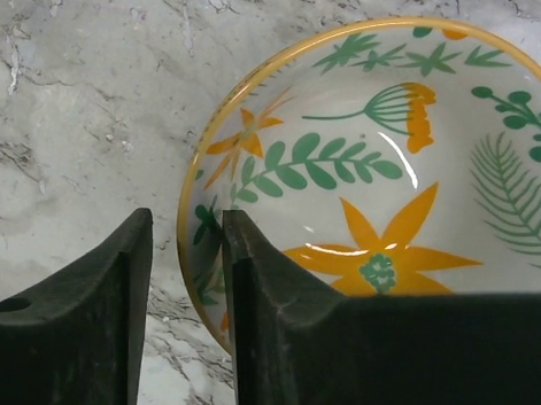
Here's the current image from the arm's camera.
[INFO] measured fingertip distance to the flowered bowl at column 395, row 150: 8.3 cm
